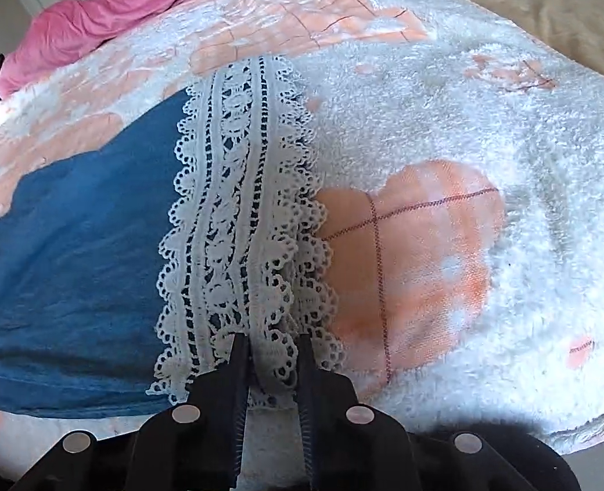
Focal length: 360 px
Q1. How do the point at (337, 213) and the point at (456, 347) compare, which is closer to the camera?
A1. The point at (456, 347).

Q2. Where along the depth axis is the point at (267, 453), counting from the camera? (in mm)
A2. About 120 mm.

Q3. Tell me the distance from the viewpoint to the point at (266, 1). (in mm)
A3. Maybe 409 mm.

